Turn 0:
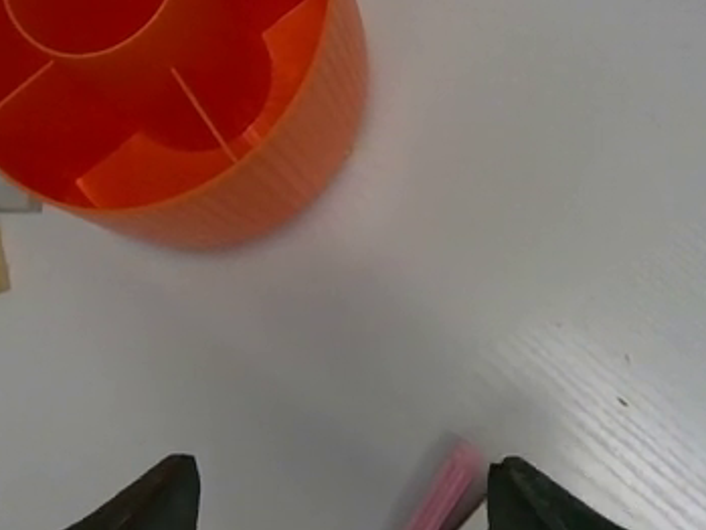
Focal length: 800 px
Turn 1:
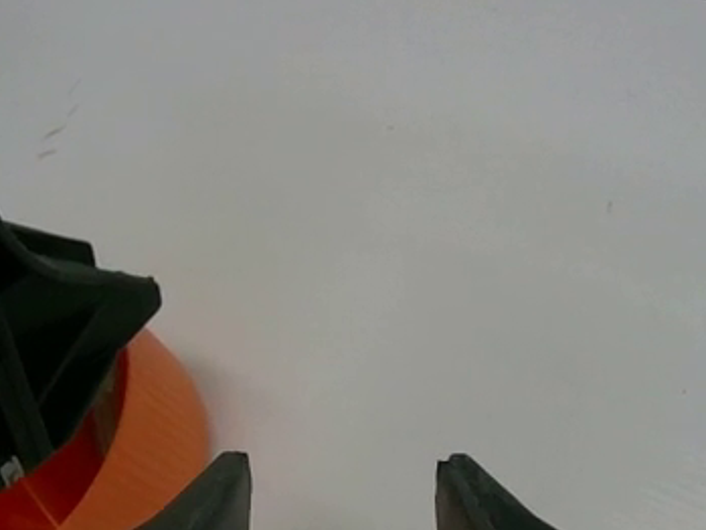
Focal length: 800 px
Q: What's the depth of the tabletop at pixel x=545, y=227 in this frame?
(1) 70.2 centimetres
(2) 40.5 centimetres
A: 2
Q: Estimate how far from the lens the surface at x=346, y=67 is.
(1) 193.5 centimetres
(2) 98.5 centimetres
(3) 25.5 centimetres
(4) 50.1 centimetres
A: 4
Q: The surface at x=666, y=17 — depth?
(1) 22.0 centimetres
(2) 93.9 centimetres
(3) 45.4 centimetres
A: 3
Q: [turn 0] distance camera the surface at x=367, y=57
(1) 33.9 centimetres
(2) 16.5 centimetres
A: 1
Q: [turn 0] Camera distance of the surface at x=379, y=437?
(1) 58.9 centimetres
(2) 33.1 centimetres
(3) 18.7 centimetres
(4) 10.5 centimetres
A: 2
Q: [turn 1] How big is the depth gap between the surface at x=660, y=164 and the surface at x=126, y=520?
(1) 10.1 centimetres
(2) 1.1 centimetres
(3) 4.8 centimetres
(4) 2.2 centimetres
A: 1
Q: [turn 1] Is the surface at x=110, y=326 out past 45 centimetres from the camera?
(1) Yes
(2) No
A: 2
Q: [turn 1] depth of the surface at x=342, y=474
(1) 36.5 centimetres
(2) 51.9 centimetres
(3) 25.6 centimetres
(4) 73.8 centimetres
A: 1
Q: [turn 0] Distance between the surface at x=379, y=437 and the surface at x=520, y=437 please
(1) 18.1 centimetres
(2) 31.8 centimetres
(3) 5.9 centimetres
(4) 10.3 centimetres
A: 3
